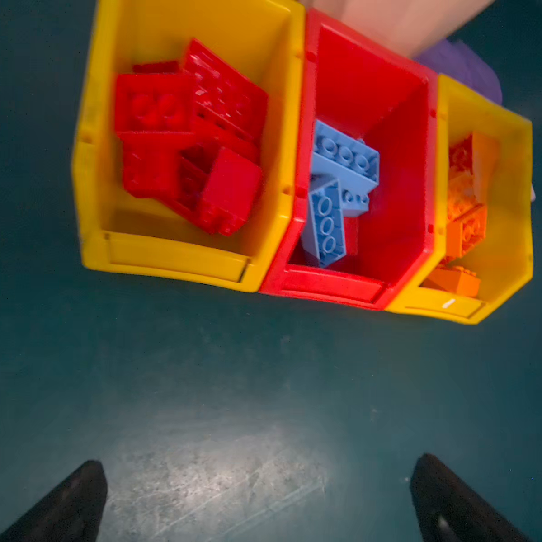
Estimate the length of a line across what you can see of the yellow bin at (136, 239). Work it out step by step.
Real size ≈ 12.4 cm
Opposite edges: (76, 131), (296, 147)
Apparent size = √((296 − 76)² + (147 − 131)²) = 221 px
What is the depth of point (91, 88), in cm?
15.7
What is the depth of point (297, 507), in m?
0.265
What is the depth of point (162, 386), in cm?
23.3
